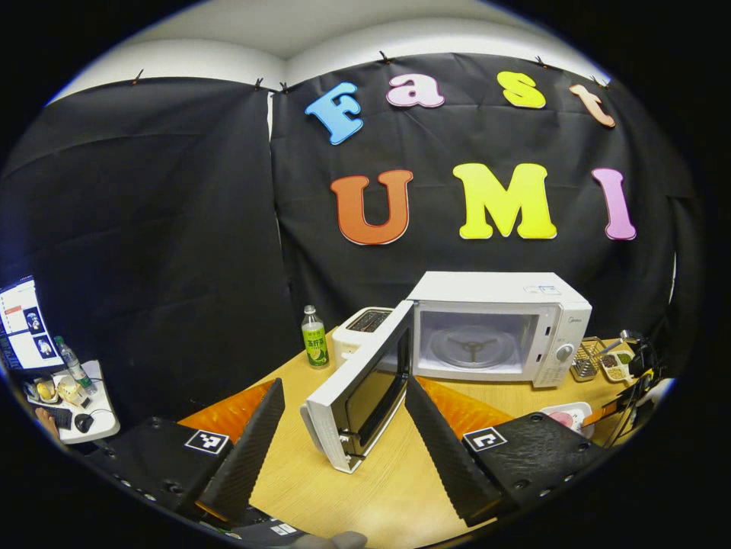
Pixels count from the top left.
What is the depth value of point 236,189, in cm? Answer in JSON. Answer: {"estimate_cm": 77.2}
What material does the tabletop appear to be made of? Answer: The tabletop appears to be made of light-coloured wood or a wood-effect laminate.
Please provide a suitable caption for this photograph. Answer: A fisheye view from a gripper shows a kitchen appliance on a table before a black curtain decorated with colourful letters reading "Fast UMI".
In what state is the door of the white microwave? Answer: The door of the microwave is open.
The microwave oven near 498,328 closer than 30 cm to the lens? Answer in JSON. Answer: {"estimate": false}
